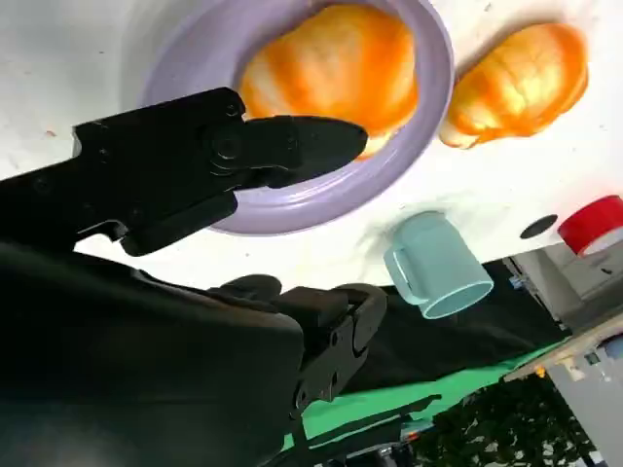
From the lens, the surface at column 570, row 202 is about 51.5cm away.
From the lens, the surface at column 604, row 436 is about 180.2cm away.
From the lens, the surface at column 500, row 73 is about 24.6cm away.
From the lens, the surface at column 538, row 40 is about 23.8cm away.
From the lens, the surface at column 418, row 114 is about 25.9cm away.
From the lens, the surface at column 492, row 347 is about 85.9cm away.
